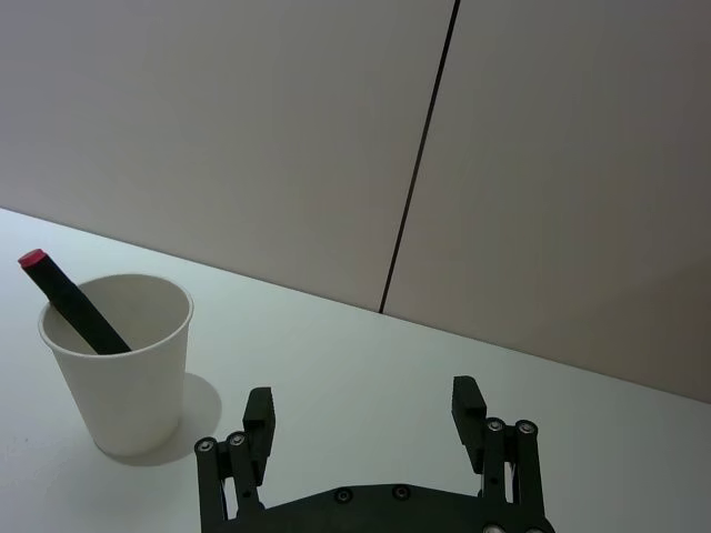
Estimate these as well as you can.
### Which is closer: pixel [413, 443], the cup located at [116, 376]?
the cup located at [116, 376]

### What is the distance between the camera and the red-capped pen located at [67, 297] (millimeters)? A rough figure will do.
about 275 mm

### How far away does pixel [273, 221] sit from the point where this was shot (millimeters)? A rough figure will do.
about 485 mm

### Is pixel [139, 498] less than 700 mm away from where the picture was taken? Reply YES or NO.
YES

### Please tell me the depth of pixel [332, 192] as seen from the camera. Give it in millimeters. A rough figure will do.
about 452 mm

### Depth to pixel [51, 77], please. Give it in millimeters. A rough figure will do.
about 455 mm

